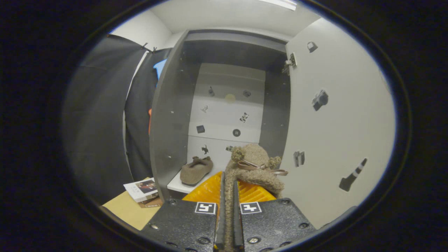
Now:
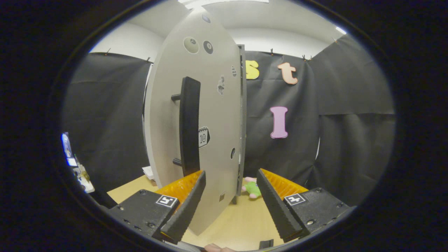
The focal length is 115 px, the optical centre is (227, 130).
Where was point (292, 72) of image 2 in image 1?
hidden
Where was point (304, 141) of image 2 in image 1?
hidden
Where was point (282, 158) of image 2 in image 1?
hidden
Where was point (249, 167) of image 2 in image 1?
hidden
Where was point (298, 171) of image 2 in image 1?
hidden
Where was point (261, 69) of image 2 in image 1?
hidden
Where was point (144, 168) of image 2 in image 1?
[126, 186]
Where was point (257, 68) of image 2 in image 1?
hidden
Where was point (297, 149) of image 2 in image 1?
hidden
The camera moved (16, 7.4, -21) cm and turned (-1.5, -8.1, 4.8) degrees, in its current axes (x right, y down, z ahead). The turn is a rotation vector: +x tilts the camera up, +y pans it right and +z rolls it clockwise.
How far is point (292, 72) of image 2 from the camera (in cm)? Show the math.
In image 1: hidden, so can't triangulate
Estimated depth ≈ 85.5 cm
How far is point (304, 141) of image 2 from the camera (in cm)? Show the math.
In image 1: hidden, so can't triangulate
Estimated depth ≈ 89.2 cm
